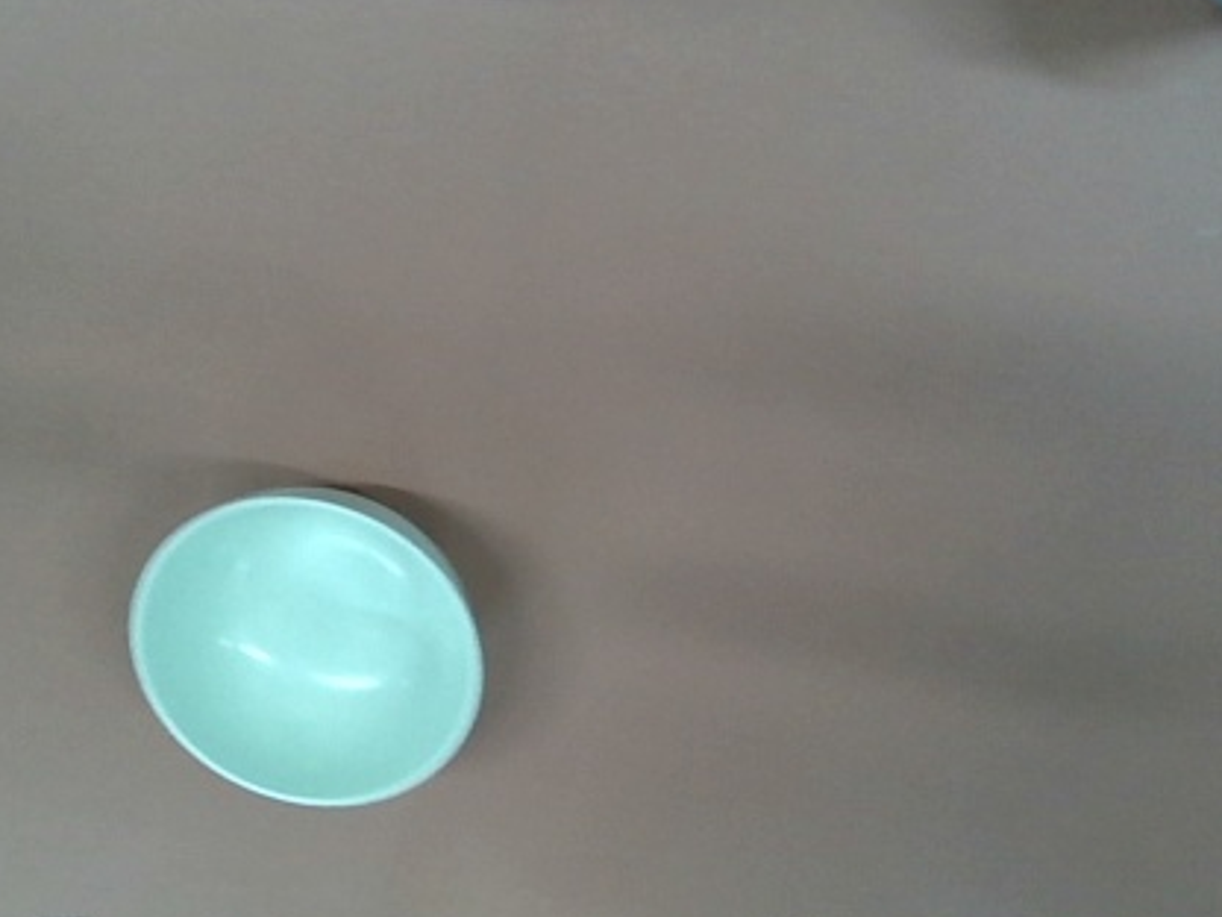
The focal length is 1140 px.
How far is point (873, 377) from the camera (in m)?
0.43
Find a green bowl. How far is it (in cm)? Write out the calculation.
Position in the image: (306, 651)
Endpoints: (130, 646), (480, 646)
Span in the image = 480 - 130 = 350 px
True span ≈ 13.8 cm
Distance = focal length · true span / span in the image = 1140 · 13.8 / 350 = 44.9 cm
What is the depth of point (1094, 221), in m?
0.40
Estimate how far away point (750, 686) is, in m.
0.48
